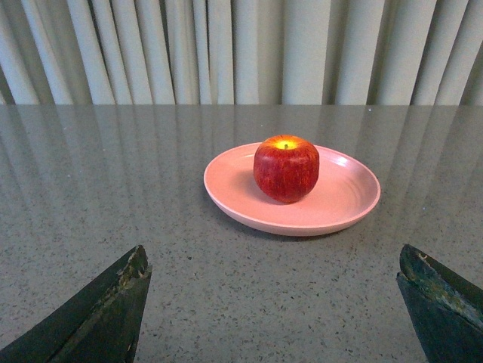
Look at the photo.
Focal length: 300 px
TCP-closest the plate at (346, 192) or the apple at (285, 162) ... the apple
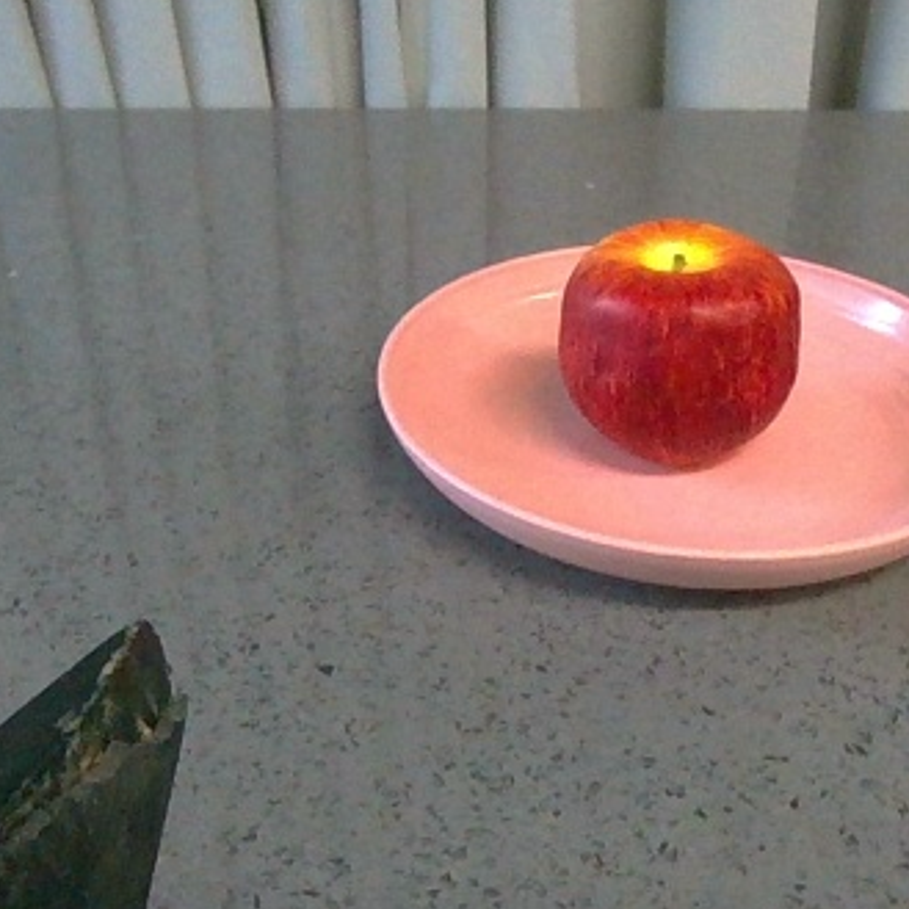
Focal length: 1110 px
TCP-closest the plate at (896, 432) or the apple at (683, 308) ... the apple
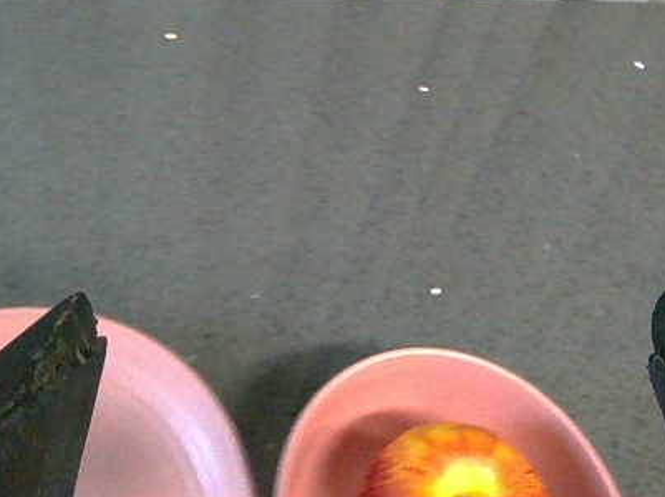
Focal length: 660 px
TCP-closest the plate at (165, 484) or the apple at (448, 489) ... the apple
